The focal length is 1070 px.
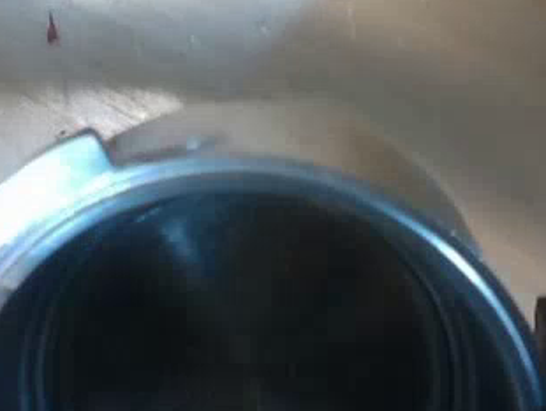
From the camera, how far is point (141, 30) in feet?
0.710

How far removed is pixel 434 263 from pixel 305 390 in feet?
0.134

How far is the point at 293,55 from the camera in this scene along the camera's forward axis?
21.2 centimetres

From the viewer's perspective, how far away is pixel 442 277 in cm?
9.6

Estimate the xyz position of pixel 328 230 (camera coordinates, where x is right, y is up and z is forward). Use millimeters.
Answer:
(6, -3, 122)

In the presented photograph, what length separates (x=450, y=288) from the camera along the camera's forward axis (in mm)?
97

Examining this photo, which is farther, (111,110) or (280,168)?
(111,110)

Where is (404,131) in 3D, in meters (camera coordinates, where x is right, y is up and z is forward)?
(0.026, 0.015, 0.212)

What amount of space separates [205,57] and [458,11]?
5.1 centimetres

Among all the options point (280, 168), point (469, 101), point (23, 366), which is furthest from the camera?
point (469, 101)

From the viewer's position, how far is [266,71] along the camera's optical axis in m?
0.214

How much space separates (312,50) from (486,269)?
0.122 meters

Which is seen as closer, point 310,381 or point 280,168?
point 280,168

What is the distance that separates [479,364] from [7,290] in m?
0.047

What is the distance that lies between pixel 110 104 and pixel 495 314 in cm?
14.1

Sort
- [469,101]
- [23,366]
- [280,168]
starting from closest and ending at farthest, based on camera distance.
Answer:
[280,168], [23,366], [469,101]

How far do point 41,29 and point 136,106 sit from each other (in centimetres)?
2.6

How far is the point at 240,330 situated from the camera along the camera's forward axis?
12.7 centimetres

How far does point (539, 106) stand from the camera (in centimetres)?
20.6

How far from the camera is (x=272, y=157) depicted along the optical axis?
0.092m

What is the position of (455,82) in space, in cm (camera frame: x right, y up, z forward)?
(3.5, 2.4, 20.8)

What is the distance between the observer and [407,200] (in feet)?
0.306

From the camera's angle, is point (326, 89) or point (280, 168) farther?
point (326, 89)
